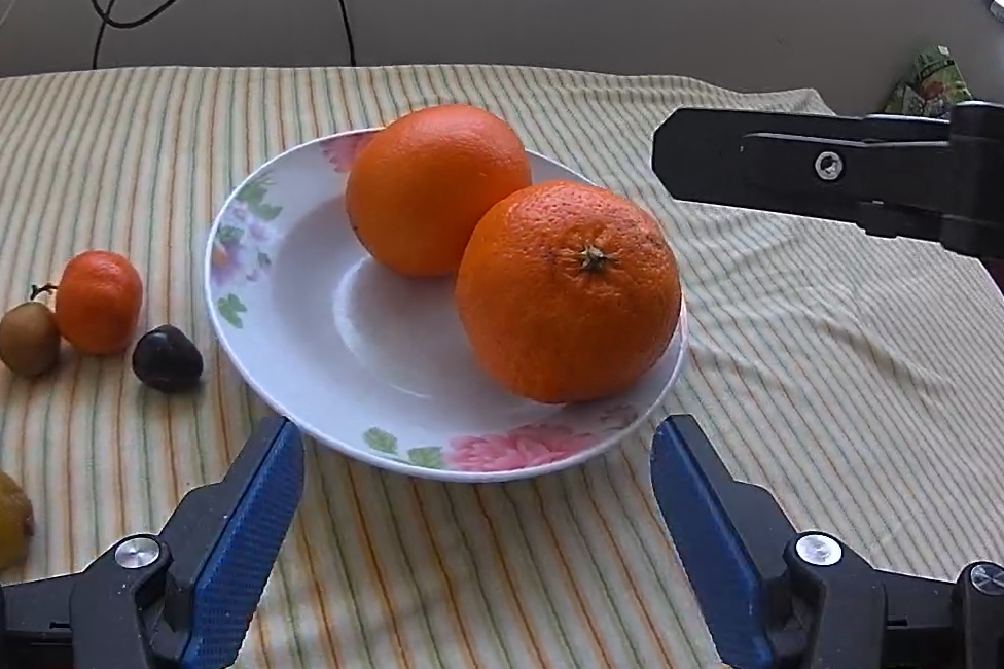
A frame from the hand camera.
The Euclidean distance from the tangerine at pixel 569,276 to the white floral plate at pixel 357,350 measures 8.5 cm.
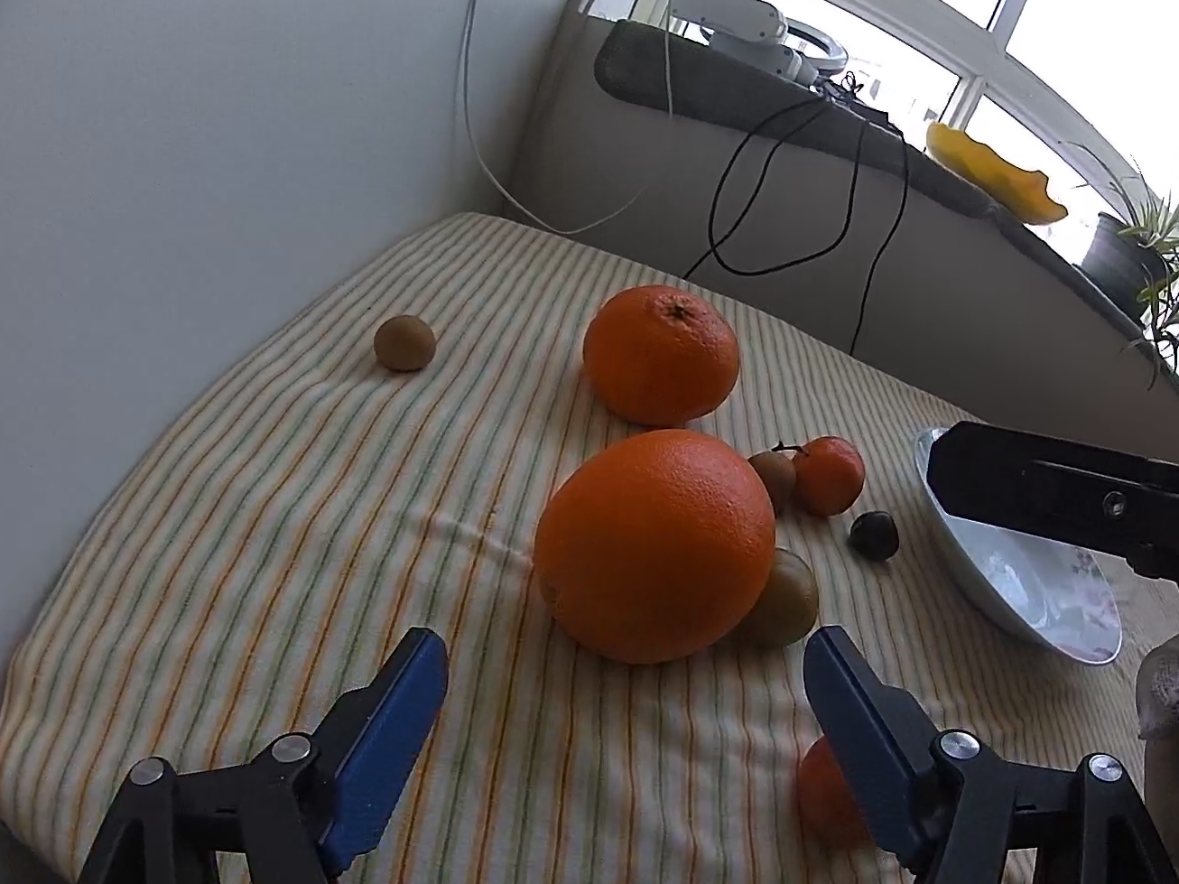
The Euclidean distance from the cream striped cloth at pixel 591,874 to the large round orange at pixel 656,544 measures 8.6 cm.
